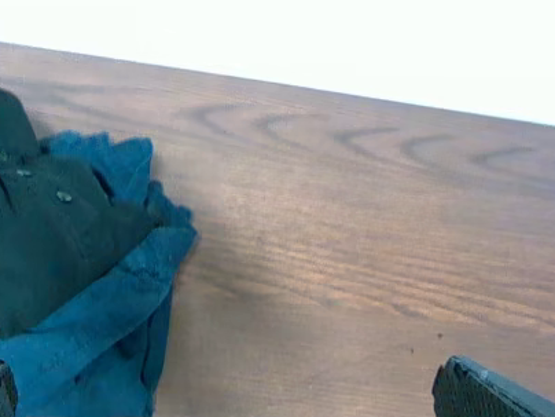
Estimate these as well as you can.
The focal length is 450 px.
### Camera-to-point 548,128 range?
0.729 m

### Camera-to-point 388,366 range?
0.446 m

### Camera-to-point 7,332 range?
0.281 m

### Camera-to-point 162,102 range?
0.587 m

